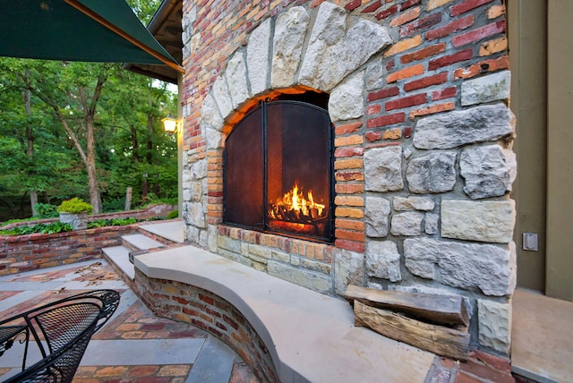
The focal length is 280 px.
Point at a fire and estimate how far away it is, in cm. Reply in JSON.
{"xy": [296, 207], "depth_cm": 182.2}
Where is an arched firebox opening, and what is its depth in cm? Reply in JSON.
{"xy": [282, 169], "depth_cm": 187.7}
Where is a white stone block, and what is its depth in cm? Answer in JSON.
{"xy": [463, 264], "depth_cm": 119.8}
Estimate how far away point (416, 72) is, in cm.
130.2
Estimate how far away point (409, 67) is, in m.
1.316
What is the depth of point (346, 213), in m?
1.507
